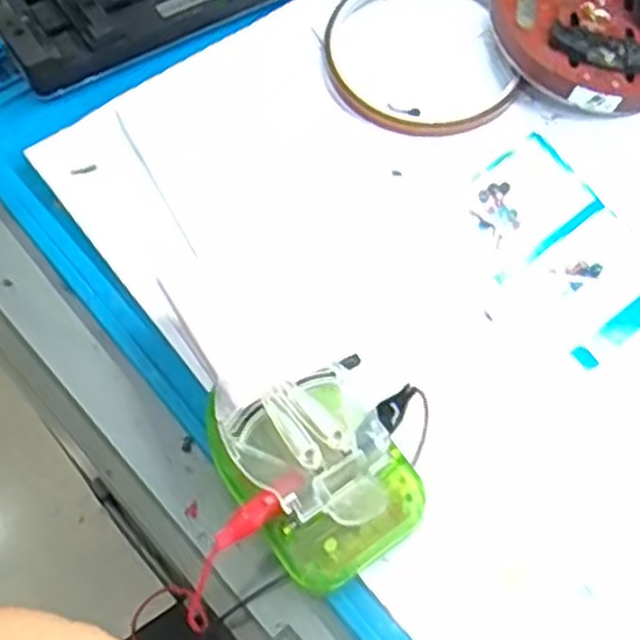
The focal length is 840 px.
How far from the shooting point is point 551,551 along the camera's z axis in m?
0.266

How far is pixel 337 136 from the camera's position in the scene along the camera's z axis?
346mm

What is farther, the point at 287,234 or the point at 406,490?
the point at 287,234

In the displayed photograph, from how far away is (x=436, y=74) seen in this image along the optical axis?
357 millimetres

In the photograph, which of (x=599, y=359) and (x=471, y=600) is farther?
(x=599, y=359)

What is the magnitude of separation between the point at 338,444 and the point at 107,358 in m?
0.103

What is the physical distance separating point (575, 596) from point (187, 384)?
0.481 feet

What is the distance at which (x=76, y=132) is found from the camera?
33.7 centimetres

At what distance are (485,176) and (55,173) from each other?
16.8cm

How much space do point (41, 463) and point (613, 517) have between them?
90.8 cm

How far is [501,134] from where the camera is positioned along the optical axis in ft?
1.124

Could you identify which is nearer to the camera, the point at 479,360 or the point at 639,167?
the point at 479,360

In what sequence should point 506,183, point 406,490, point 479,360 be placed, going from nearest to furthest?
point 406,490 < point 479,360 < point 506,183

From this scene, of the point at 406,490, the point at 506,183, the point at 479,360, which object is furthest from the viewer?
the point at 506,183

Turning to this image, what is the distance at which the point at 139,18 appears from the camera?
13.91 inches

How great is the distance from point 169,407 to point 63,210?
0.092 meters

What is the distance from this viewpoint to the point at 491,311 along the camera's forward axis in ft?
1.009

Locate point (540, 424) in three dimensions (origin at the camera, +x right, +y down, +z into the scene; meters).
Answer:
(0.076, 0.036, 0.288)

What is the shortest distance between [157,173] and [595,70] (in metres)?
0.178

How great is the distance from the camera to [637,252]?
12.52 inches

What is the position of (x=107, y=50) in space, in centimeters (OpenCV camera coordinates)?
(-8.6, -10.8, 34.4)

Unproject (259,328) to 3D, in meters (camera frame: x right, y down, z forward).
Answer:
(-0.021, 0.003, 0.295)

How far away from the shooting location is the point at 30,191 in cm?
32.7
